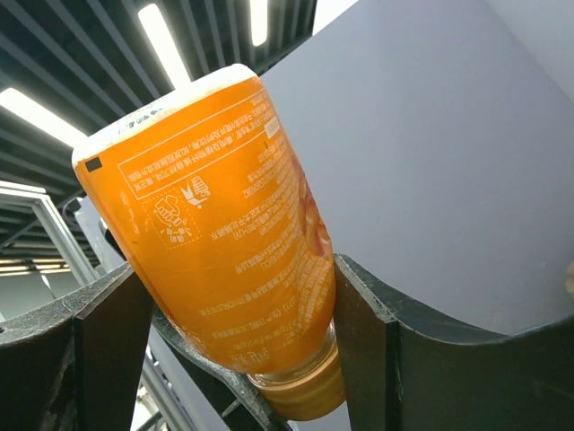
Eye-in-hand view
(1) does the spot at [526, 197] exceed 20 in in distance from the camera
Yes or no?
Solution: Yes.
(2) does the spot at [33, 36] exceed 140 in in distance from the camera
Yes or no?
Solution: No.
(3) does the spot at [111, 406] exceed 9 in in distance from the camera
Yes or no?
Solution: No.
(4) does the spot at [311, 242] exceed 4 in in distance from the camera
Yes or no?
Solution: Yes.
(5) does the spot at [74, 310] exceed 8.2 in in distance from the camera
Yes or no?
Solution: No.
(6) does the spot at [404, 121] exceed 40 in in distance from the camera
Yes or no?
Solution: No.
